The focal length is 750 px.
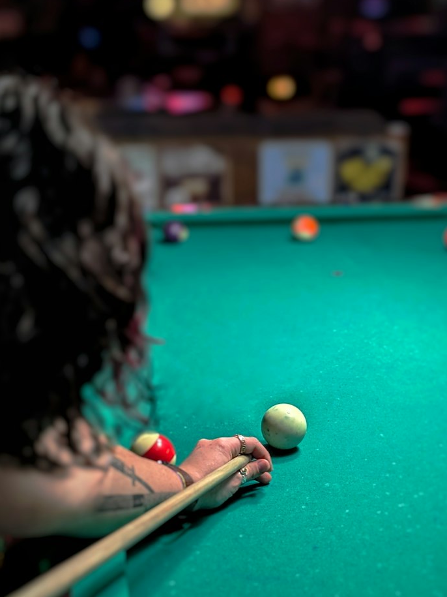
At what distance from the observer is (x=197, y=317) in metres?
2.10

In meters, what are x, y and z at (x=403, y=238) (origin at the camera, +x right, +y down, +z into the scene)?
(0.72, -0.24, 3.02)

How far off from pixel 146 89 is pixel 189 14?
3.69 feet

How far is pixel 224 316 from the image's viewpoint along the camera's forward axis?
212 cm

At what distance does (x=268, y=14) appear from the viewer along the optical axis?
34.0ft

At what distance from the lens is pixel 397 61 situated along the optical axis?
10.1 meters

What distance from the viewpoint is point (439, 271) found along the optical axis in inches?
99.8

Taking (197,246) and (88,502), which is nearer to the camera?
(88,502)

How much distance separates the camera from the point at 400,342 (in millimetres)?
1907

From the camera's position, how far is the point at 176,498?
1025mm

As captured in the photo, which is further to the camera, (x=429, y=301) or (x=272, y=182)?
(x=272, y=182)

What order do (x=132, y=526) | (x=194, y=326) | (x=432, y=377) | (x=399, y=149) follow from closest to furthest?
(x=132, y=526) → (x=432, y=377) → (x=194, y=326) → (x=399, y=149)

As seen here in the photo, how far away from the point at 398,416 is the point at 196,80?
31.1 ft

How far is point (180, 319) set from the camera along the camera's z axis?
2076 mm

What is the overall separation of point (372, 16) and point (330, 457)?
10.2 meters

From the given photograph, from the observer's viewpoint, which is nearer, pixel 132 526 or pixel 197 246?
pixel 132 526

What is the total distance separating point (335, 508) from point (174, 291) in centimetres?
129

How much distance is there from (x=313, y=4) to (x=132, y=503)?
10.3 metres

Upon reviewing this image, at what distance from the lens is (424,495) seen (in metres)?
1.16

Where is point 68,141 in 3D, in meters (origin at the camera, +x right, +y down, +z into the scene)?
(-0.18, -0.18, 0.87)

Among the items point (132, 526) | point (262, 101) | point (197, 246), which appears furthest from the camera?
point (262, 101)

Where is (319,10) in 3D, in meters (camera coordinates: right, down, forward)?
(1.30, -3.90, 10.39)

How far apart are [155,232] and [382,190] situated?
281cm
